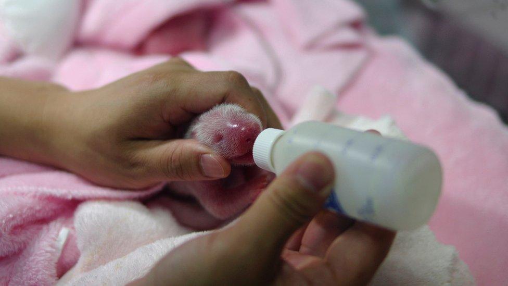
Operator: Estimate the white plastic bottle at <363, 171>'s real width, not how big it looks in the image. Answer in cm. Tell me briefly.
Robot: 3.6 cm wide.
Operator: The white bottle cap is how far from the camera in cm? Tell me briefly.
Robot: About 30.2 cm.
Operator: Give the true size of the white bottle cap along its longest axis. Answer in cm. Tell me briefly.
Robot: Best guess, 2.0 cm.
